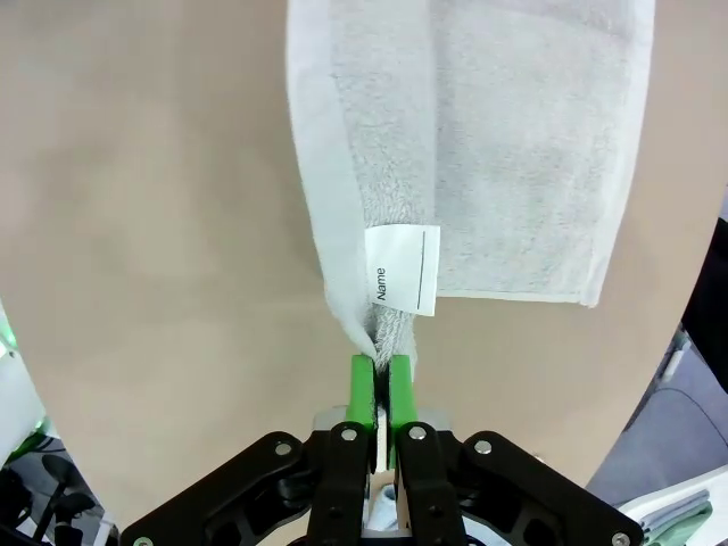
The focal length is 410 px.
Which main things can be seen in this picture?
A white towel-like cloth with a tag, a black and green gripper, a beige surface, and a white container holding folded fabric.
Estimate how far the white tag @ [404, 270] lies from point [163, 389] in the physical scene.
Around 24.9 centimeters.
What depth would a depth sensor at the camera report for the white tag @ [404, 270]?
Around 15.3 centimeters.
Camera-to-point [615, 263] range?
Around 26.3 centimeters.
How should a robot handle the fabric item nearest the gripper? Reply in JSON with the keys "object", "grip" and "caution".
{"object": "white cloth", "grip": "pinch the corner or hem gently but firmly between the fingertips", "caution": "move slowly so it does not slip or bunch up, and avoid pulling on the sewn tag"}
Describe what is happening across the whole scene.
A black gripper with green fingertips is at the corner of a pale cloth that hangs or lies over a beige, rounded surface. The cloth has a printed label sewn near its edge. Around the surface, parts of a cluttered area are visible, including a white container with folded fabric at the lower right.
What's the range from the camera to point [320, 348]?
Around 28.5 centimeters.
